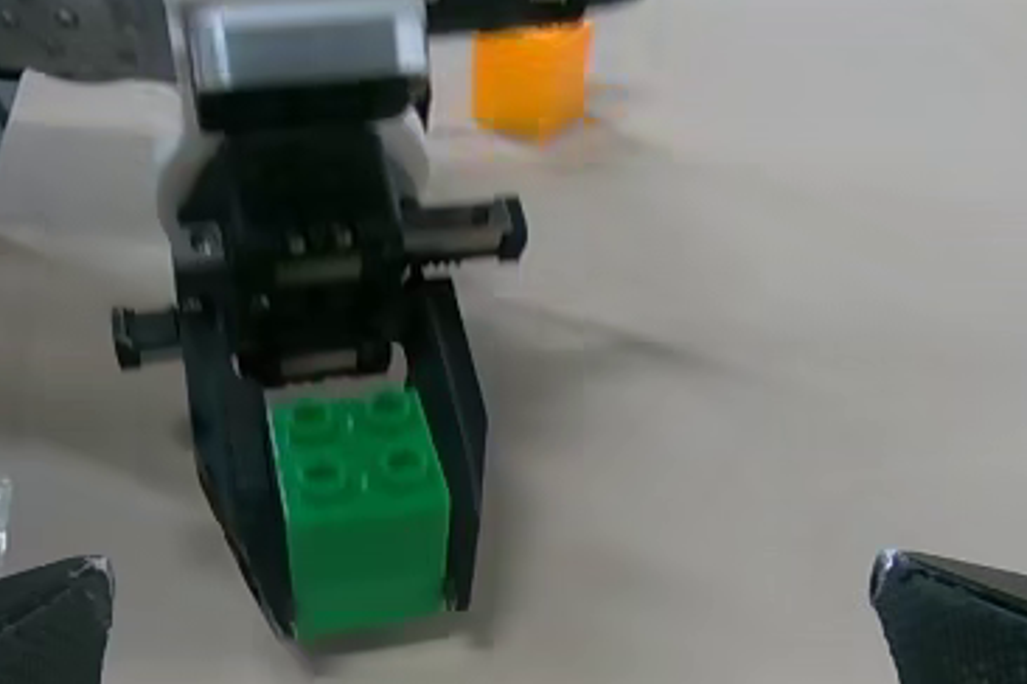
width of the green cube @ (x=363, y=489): 2.9 centimetres
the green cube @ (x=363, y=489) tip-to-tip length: 4.6 centimetres
